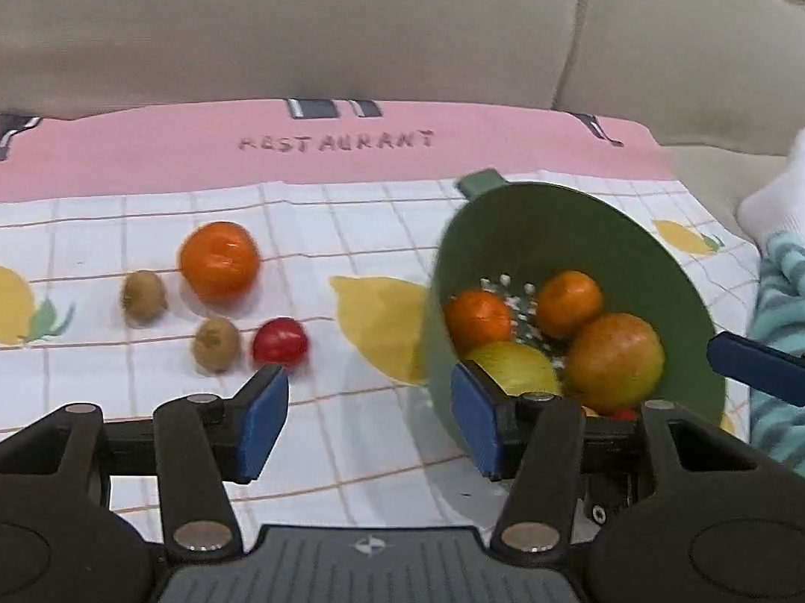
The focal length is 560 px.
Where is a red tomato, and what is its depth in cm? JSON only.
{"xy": [281, 342], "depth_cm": 29.0}
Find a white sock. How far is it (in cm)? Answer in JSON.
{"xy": [792, 192], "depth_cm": 51.9}
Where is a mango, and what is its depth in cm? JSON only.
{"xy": [617, 363], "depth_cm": 30.2}
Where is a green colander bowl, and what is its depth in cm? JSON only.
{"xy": [561, 236], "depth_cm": 35.9}
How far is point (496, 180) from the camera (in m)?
0.32
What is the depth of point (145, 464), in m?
0.09
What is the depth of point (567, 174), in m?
0.50
